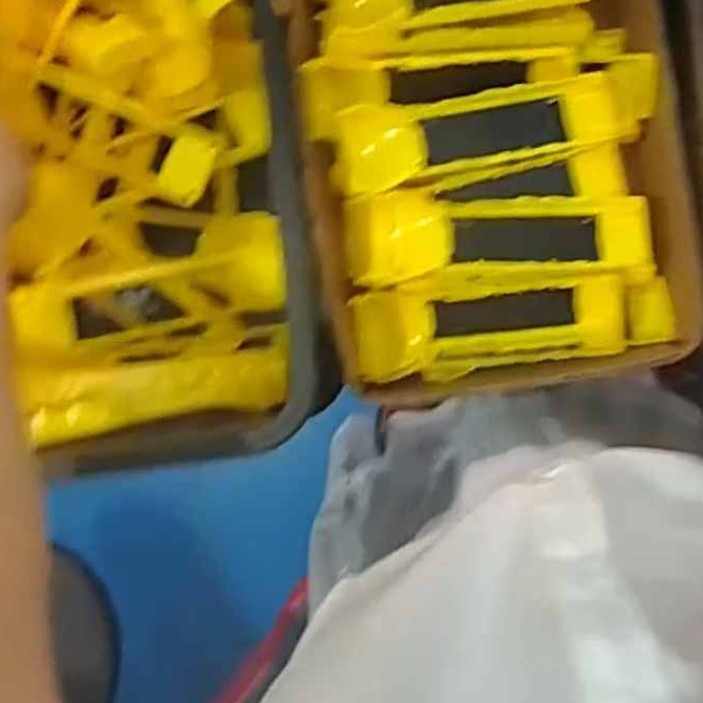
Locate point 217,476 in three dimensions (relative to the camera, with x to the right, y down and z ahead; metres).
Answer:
(-0.188, 0.175, 1.337)

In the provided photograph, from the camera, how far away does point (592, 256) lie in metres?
0.495

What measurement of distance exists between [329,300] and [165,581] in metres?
0.937

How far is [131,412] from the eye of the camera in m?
0.516

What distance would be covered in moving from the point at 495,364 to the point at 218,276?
0.182 meters

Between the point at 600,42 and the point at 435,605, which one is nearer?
the point at 435,605

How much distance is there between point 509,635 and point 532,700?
0.024 meters

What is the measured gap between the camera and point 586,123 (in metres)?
0.486

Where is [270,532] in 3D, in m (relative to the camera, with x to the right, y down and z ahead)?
(-0.110, 0.256, 1.336)

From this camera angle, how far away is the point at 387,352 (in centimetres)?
54.1

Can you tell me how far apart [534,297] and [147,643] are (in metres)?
1.035

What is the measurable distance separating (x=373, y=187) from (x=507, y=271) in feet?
0.309

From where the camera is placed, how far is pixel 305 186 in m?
0.509

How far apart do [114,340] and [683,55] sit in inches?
15.10

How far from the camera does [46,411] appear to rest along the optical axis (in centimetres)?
49.6

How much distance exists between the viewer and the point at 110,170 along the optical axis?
54.0cm

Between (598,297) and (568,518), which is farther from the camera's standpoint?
(598,297)

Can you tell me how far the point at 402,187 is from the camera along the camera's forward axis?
0.487 metres

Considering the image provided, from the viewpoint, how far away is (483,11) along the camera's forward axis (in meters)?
0.490

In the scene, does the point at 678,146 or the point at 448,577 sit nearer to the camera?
the point at 448,577

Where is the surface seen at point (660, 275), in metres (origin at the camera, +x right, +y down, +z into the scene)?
(0.205, -0.049, 0.539)
